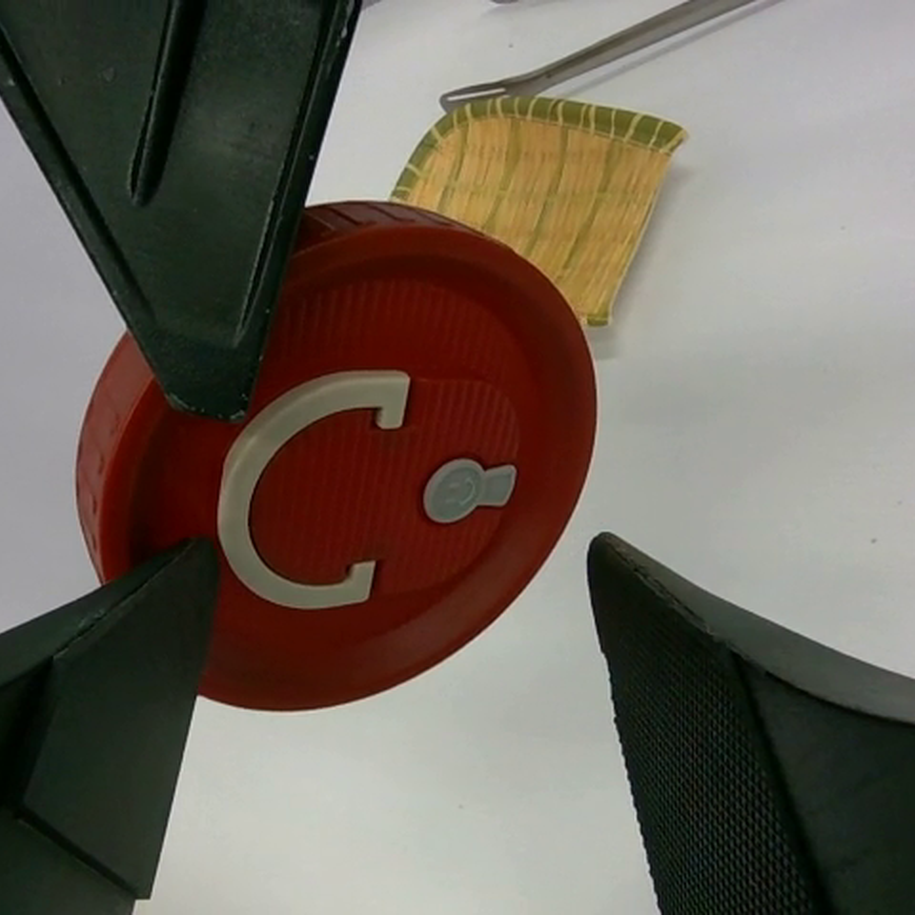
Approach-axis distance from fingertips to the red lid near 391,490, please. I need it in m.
0.017
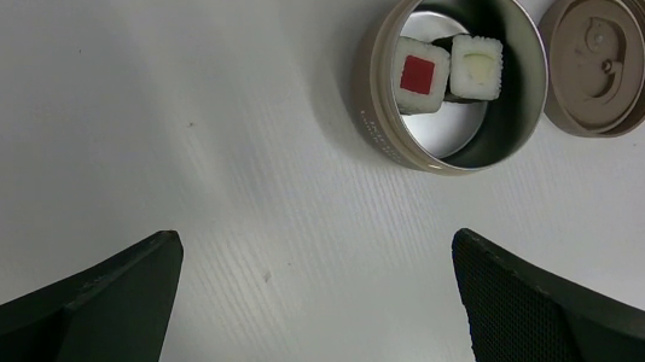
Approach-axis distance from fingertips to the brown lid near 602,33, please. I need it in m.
0.241
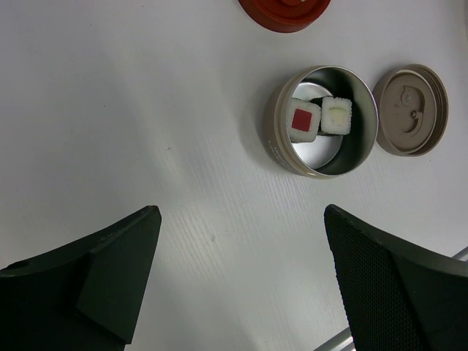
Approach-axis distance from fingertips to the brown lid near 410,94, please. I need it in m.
0.241
